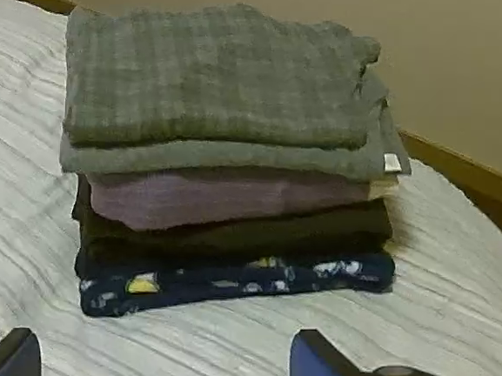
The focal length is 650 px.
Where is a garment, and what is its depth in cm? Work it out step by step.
Location: (238, 74)
Edge pixels: (68, 75), (363, 77)
Apparent size = √((363 − 68)² + (77 − 75)²) = 295 px
Real size ≈ 28.4 cm
Distance = focal length × real size ÷ apparent size = 650 × 28.4 ÷ 295 = 62.6 cm
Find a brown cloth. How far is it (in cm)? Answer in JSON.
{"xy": [340, 231], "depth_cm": 60.5}
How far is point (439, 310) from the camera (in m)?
0.62
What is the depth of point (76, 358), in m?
0.55
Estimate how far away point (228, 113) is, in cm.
53.7
